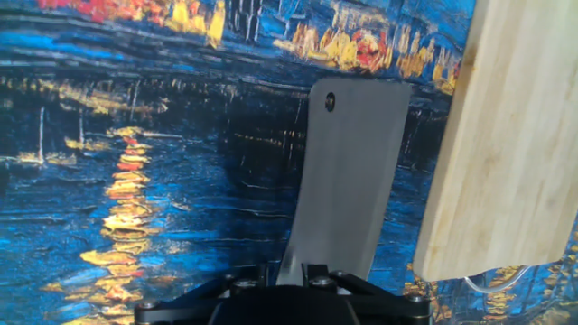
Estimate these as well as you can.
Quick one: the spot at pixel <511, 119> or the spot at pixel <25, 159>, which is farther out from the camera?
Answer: the spot at pixel <511, 119>
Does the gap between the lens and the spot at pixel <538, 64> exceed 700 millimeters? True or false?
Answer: false
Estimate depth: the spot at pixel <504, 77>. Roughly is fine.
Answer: 320 millimeters
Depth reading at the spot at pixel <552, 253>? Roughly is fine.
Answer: 440 millimeters
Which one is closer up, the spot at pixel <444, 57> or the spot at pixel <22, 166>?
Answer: the spot at pixel <22, 166>
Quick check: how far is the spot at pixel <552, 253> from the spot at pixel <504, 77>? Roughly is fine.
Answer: 234 millimeters
